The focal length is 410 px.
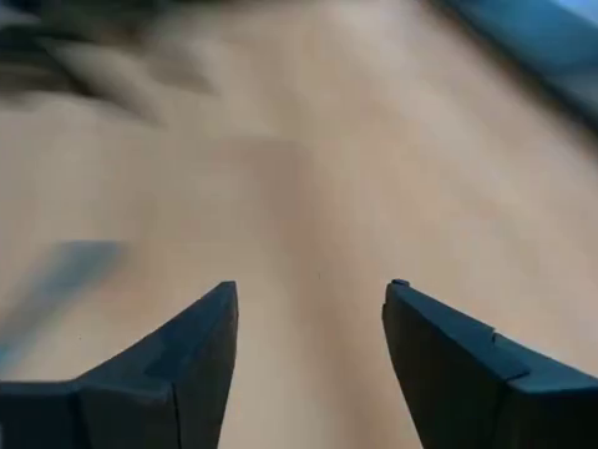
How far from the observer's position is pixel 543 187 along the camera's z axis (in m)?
0.324

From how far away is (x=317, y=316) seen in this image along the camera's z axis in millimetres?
267

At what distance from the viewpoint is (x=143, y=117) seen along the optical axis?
41.7cm

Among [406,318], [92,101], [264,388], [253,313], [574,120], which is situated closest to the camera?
[406,318]

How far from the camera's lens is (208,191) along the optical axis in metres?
0.344

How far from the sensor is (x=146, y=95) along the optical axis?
444 millimetres

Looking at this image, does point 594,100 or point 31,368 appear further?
point 594,100

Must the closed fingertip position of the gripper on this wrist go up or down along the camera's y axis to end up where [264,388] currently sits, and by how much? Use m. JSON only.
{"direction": "down", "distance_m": 0.079}

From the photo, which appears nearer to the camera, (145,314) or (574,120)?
(145,314)

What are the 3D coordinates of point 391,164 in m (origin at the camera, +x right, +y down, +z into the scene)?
(0.079, -0.052, 0.350)

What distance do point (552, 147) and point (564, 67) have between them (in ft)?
0.400

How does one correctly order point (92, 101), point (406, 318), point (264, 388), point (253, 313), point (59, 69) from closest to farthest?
1. point (406, 318)
2. point (264, 388)
3. point (253, 313)
4. point (92, 101)
5. point (59, 69)

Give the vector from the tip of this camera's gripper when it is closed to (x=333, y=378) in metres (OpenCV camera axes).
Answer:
(0.016, 0.073, 0.132)

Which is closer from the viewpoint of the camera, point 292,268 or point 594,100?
point 292,268

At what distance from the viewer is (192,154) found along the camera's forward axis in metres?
0.376

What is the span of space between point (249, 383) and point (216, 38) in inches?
17.28

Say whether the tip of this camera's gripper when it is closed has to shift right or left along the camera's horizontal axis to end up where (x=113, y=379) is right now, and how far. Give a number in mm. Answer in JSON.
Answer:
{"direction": "left", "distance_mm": 31}

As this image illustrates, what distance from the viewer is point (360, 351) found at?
0.251 m

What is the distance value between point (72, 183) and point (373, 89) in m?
0.307

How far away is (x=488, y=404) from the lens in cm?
6.5

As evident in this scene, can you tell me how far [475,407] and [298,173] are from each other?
0.292 m

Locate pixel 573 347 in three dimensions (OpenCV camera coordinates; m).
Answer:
(0.162, 0.073, 0.246)

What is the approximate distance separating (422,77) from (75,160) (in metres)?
0.360

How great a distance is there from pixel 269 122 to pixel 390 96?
0.124m

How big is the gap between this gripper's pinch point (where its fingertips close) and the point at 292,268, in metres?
0.183

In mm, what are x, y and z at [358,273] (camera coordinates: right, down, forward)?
(41, 34, 285)

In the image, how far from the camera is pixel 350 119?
0.391 meters
